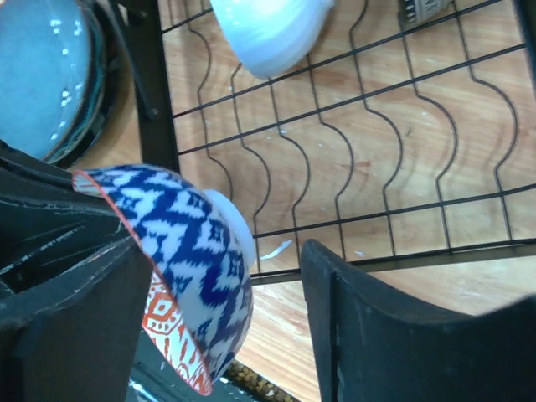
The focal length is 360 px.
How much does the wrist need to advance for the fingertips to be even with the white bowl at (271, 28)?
About 147 mm
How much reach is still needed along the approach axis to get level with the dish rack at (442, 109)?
About 131 mm
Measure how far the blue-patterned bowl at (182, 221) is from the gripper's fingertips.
About 25 mm
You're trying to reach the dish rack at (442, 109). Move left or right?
Right
